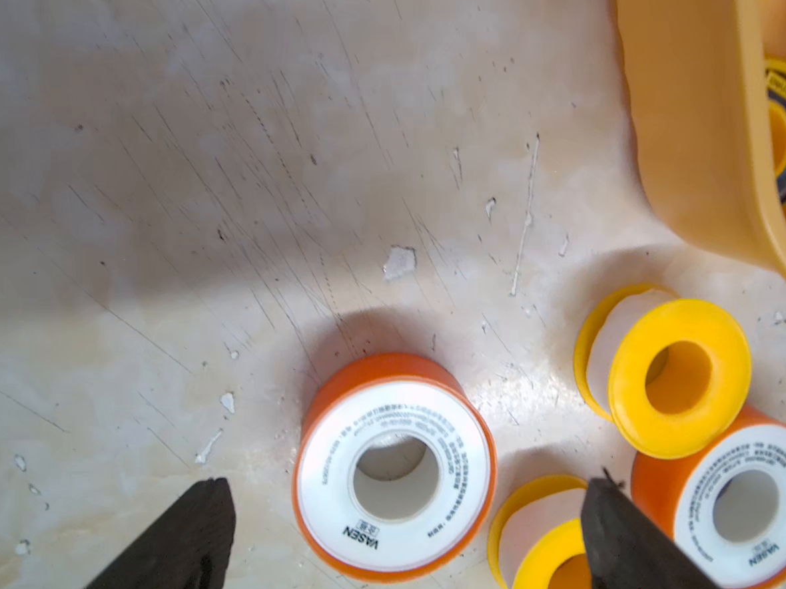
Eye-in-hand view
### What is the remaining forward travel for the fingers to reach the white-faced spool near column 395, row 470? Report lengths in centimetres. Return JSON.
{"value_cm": 5.9}

